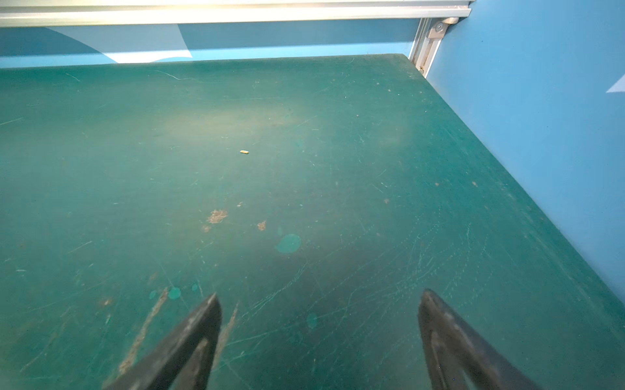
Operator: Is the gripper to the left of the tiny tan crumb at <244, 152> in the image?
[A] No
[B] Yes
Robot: [A] No
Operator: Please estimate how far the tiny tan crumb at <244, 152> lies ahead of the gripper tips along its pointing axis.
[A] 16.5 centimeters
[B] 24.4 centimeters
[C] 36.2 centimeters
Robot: [A] 16.5 centimeters
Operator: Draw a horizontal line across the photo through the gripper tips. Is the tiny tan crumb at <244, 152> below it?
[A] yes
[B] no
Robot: [B] no
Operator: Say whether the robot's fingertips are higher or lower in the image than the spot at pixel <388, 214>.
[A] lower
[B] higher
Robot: [A] lower
